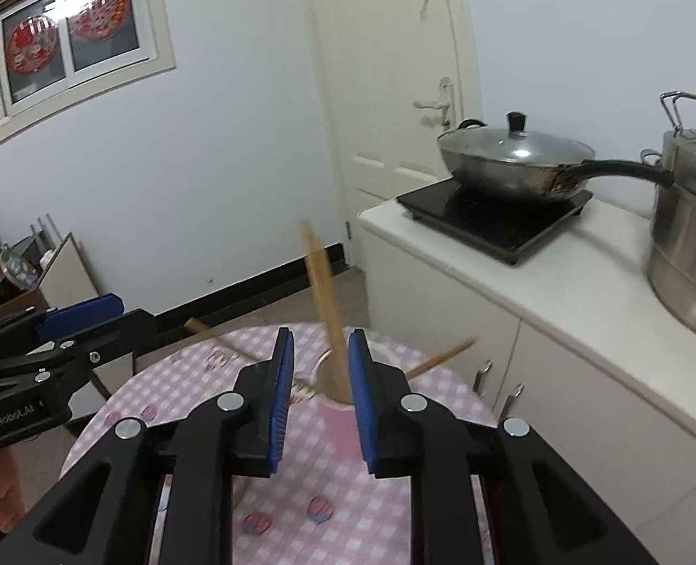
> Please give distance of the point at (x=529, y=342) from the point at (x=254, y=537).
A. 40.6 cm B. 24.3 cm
A.
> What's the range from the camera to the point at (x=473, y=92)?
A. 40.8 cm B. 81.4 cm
B.
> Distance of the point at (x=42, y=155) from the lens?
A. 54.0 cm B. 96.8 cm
B.
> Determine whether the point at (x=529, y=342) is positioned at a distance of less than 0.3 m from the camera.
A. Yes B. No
B.
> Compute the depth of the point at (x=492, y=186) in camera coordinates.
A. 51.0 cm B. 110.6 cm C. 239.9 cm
A.
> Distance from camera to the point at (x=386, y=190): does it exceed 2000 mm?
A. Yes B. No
B.
